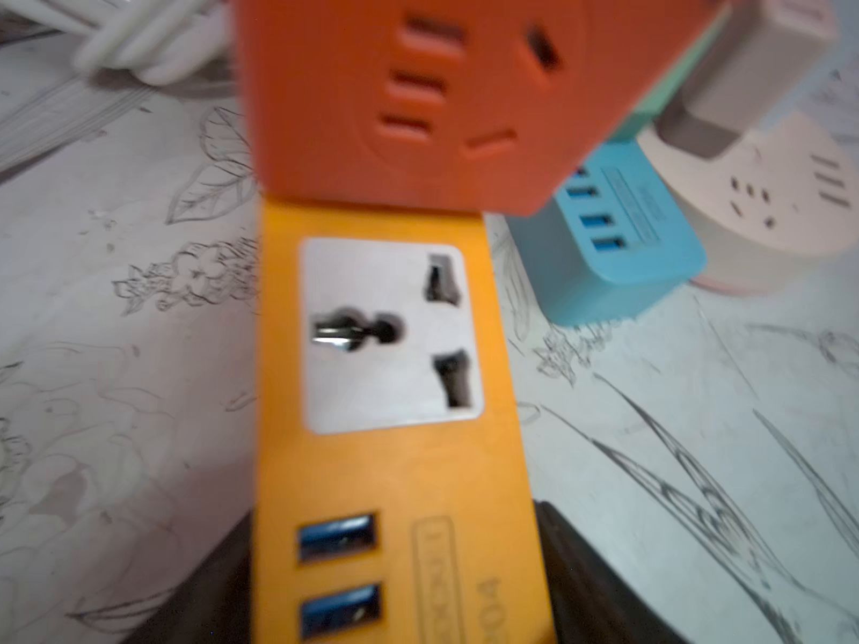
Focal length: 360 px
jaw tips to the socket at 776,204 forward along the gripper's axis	3 inches
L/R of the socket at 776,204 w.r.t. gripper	right
